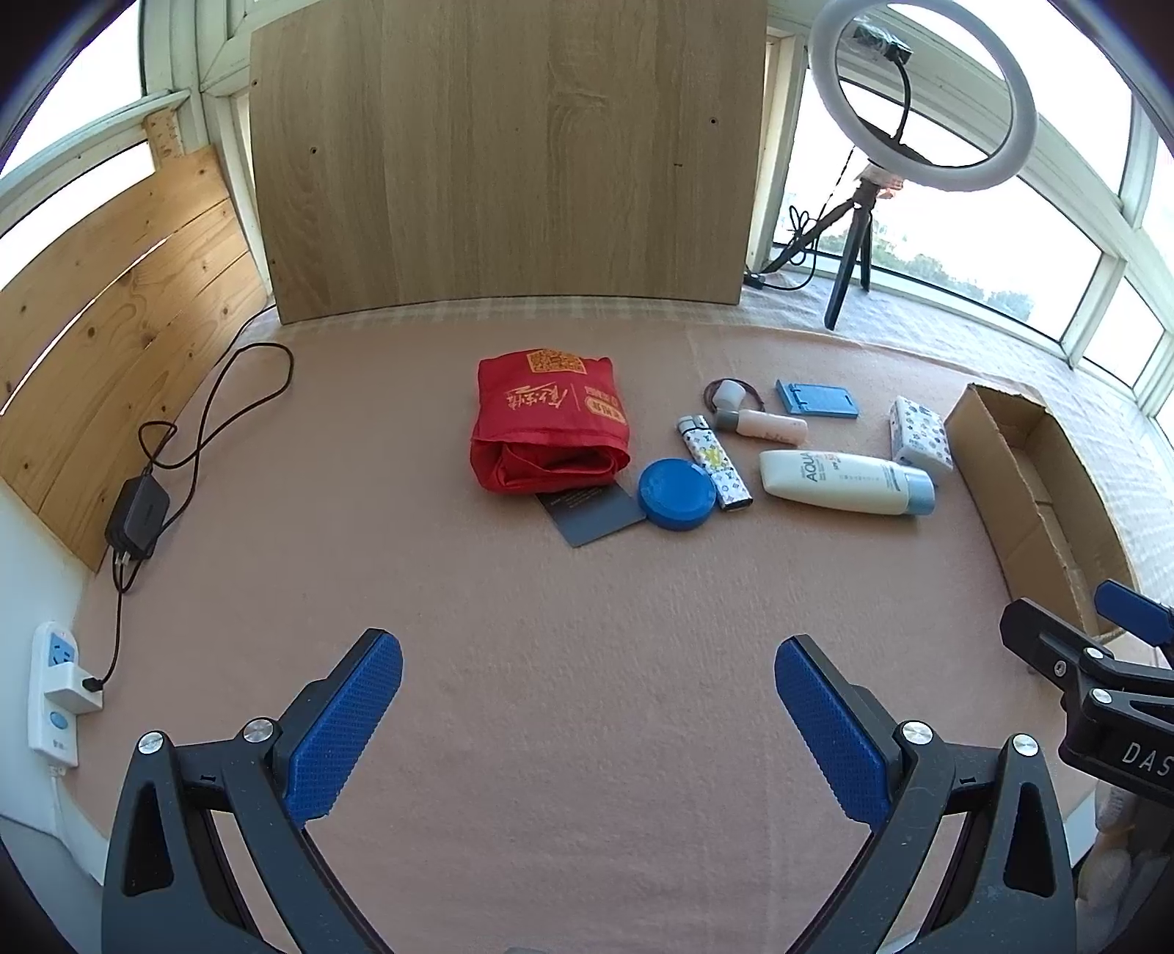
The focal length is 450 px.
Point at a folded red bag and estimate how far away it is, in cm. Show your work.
Position in the image: (547, 423)
Edge pixels: (475, 421), (626, 421)
Size in pixels = 626 - 475 = 151 px
Physical size ≈ 9.8 cm
Depth = focal length × physical size / size in pixels = 450 × 9.8 / 151 = 29.2 cm
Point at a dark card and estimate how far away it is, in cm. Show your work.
Position in the image: (591, 514)
Edge pixels: (554, 524), (629, 493)
Size in pixels = √((629 - 554)² + (524 - 493)²) = 81 px
Physical size ≈ 5.2 cm
Depth = focal length × physical size / size in pixels = 450 × 5.2 / 81 = 28.9 cm
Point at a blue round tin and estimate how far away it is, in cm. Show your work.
Position in the image: (677, 494)
Edge pixels: (637, 494), (716, 494)
Size in pixels = 716 - 637 = 79 px
Physical size ≈ 5.1 cm
Depth = focal length × physical size / size in pixels = 450 × 5.1 / 79 = 29.1 cm
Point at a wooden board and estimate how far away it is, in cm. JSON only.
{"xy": [507, 155], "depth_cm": 33.7}
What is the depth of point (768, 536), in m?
0.273
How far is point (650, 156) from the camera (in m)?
0.342
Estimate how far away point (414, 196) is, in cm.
35.7
